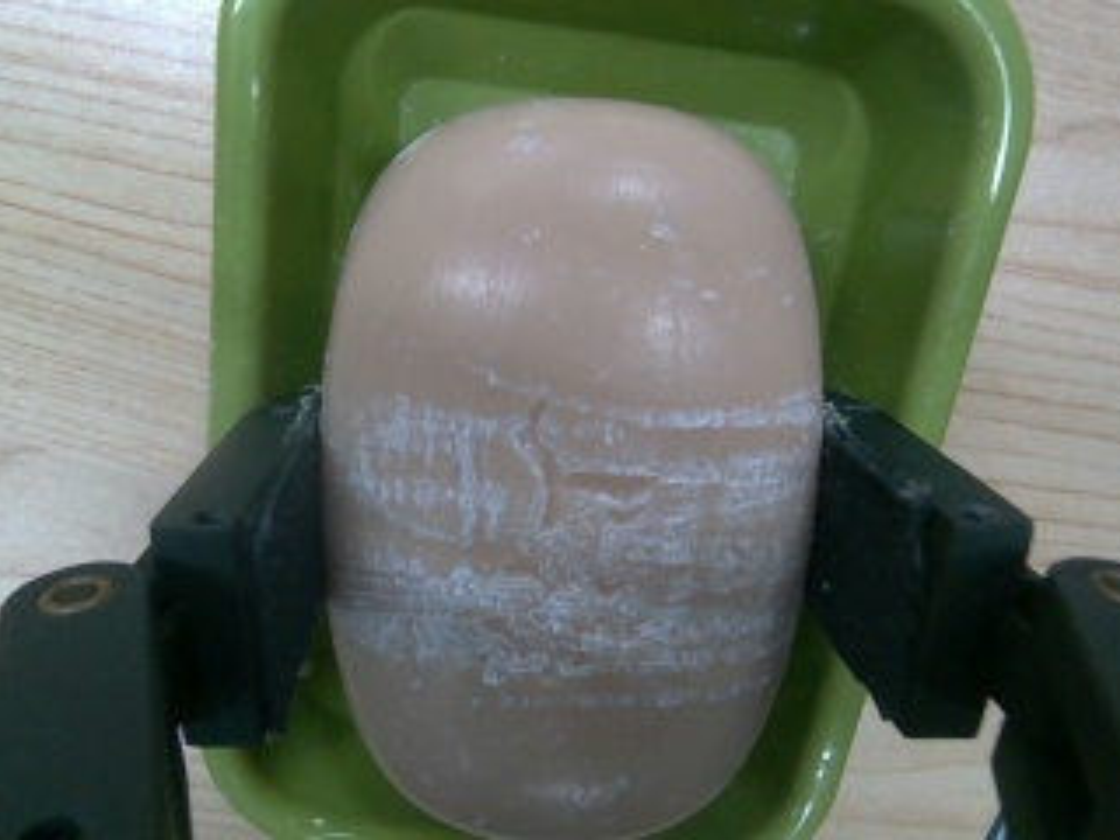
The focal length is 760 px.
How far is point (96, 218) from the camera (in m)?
0.119
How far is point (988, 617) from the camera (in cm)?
6.8
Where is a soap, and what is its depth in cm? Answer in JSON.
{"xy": [568, 428], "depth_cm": 7.1}
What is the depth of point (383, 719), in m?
0.087
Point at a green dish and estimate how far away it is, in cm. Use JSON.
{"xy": [873, 92], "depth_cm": 10.4}
